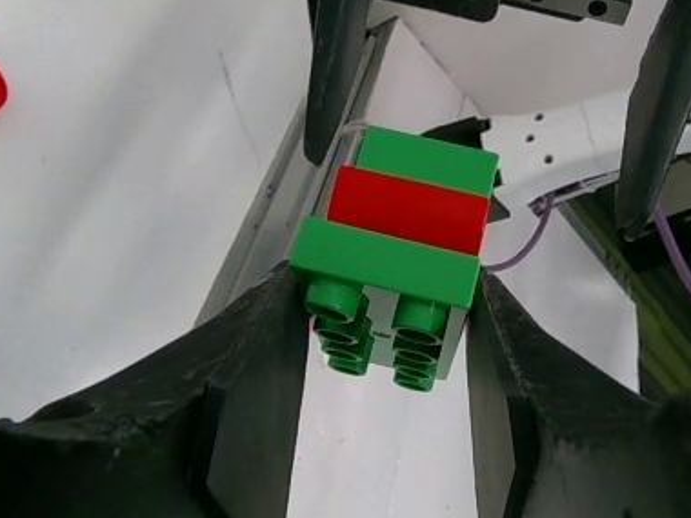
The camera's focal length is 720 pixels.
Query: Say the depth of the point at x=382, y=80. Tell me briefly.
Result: Close to 742 millimetres.
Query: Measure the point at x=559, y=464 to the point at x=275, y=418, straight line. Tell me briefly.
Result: About 70 millimetres.
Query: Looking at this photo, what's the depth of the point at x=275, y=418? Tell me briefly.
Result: Estimated at 118 millimetres.
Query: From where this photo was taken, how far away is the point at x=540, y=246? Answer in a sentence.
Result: The depth is 916 millimetres.
